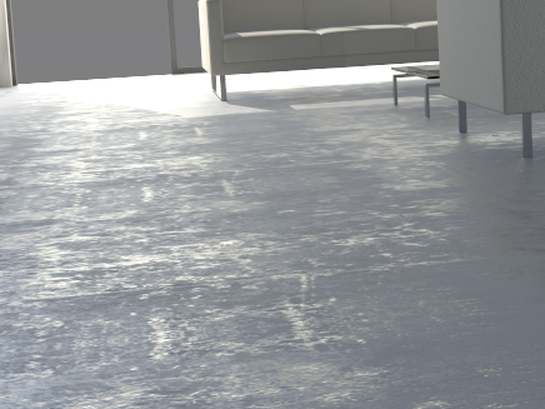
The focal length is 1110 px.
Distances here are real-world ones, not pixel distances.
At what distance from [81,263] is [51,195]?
39.3 inches

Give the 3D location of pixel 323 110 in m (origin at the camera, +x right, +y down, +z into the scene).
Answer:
(0.26, -0.48, 5.64)

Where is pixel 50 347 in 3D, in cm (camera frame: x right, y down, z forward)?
(-40, 26, 204)

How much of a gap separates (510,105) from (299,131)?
1302 millimetres

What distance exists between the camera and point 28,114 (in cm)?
633

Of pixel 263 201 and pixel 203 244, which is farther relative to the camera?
pixel 263 201

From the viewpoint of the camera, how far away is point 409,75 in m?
5.72

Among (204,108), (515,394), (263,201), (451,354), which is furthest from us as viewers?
(204,108)

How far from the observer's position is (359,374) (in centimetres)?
180

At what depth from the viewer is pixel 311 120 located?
5.24 meters

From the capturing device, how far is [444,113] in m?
5.24

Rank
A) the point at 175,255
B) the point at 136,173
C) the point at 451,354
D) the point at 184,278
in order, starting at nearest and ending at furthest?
the point at 451,354, the point at 184,278, the point at 175,255, the point at 136,173

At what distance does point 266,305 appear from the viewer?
2.22 metres

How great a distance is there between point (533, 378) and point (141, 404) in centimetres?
60

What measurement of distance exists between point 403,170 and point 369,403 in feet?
6.82

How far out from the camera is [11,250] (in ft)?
9.32

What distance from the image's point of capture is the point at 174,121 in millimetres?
5522

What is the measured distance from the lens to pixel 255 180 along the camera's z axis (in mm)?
3669

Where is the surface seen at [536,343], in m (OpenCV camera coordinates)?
(0.45, 0.23, 1.90)

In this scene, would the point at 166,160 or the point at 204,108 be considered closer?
the point at 166,160

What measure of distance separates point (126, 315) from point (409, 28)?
4.61 meters

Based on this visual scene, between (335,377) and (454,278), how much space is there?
62 cm
